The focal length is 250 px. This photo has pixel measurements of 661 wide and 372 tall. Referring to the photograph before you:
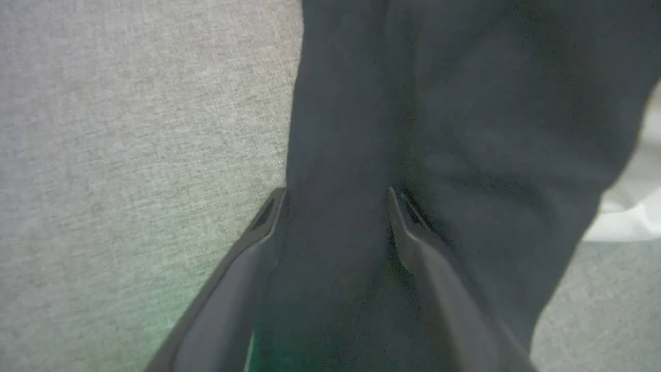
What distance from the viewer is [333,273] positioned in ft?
0.318

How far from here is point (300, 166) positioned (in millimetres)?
102

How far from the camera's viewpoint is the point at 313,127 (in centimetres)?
10.5

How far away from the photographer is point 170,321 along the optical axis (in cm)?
8.6

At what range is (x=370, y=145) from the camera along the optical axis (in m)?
0.106

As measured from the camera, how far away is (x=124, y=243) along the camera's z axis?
8.8 cm

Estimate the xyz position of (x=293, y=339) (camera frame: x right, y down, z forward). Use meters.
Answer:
(-0.013, 0.061, 0.093)

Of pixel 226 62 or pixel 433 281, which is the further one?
pixel 226 62

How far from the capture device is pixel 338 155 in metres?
0.104

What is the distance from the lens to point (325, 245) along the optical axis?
0.324 feet

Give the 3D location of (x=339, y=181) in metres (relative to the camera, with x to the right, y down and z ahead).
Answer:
(0.004, 0.002, 0.104)

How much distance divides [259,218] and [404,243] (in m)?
0.050

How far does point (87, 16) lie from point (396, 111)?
0.143 metres

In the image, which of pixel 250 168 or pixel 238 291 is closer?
pixel 238 291

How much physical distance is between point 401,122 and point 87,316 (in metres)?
0.138

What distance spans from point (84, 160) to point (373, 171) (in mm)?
112

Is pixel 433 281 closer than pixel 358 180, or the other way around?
pixel 433 281

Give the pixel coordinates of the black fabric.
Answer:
[465, 129]
